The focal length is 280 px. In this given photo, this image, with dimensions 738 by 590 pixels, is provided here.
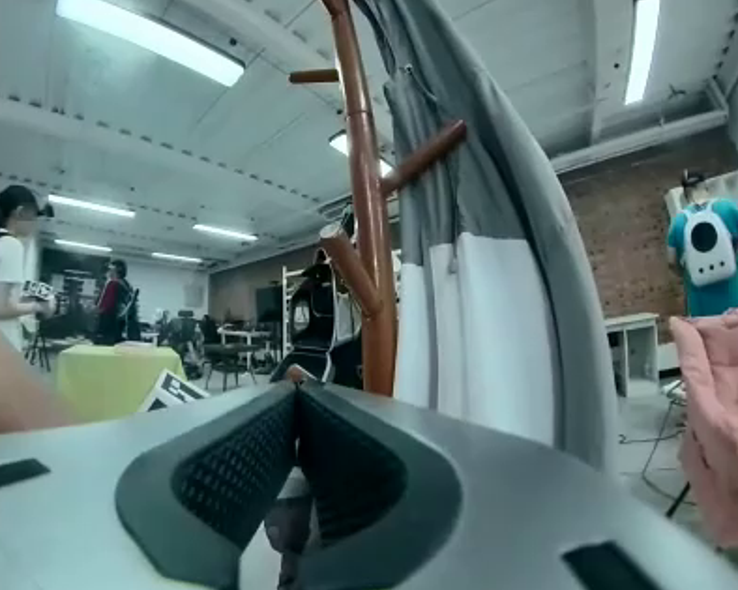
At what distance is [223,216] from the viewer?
151.07 inches

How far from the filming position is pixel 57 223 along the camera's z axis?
2.672m

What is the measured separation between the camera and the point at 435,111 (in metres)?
0.232

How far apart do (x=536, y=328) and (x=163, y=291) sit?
5.207 meters

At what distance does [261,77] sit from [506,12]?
6.151 ft

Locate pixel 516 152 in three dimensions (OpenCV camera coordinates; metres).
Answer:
(0.113, -0.098, 0.187)

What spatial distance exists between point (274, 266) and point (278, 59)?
3497 millimetres

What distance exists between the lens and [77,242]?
2935 mm

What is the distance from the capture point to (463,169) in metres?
0.224

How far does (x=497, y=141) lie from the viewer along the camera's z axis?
0.200 metres

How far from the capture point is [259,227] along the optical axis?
424.7 cm

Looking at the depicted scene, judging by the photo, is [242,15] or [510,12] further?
[510,12]

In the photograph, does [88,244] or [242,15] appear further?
[88,244]

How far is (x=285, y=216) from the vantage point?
13.655ft

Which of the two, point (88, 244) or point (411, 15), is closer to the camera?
point (411, 15)

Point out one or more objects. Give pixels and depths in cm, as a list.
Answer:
- pole [364, 205]: 24.5 cm

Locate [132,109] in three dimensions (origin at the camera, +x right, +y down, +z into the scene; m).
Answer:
(-2.044, -1.575, 1.568)

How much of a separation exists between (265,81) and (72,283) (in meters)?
4.477
